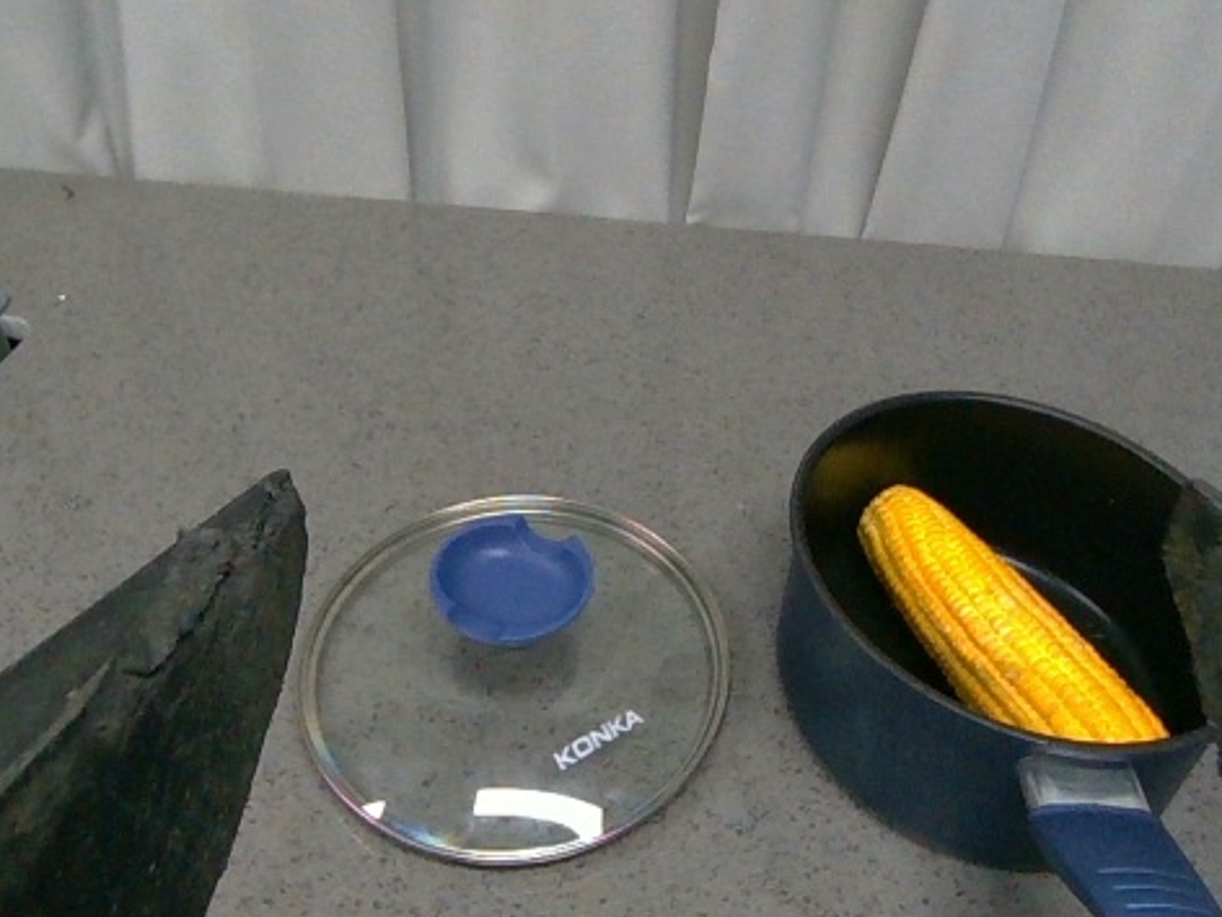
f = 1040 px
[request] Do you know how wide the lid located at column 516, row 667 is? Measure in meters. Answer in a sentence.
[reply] The lid located at column 516, row 667 is approximately 0.166 m in width.
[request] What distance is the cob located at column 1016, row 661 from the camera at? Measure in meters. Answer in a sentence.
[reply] From the lens, the cob located at column 1016, row 661 is about 0.358 m away.
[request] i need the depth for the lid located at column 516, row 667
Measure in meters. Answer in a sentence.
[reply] The distance from the camera to the lid located at column 516, row 667 is 0.410 m.
